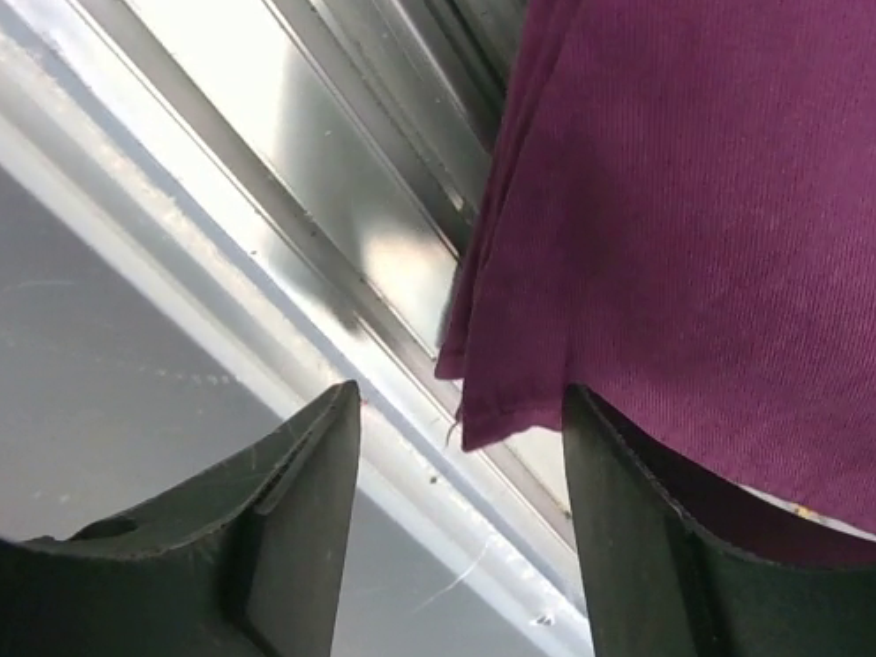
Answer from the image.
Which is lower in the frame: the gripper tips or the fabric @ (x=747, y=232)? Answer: The gripper tips
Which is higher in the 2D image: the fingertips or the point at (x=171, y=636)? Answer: The fingertips
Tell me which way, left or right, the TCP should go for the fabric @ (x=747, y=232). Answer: Right
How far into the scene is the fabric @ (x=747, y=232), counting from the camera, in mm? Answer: About 131mm
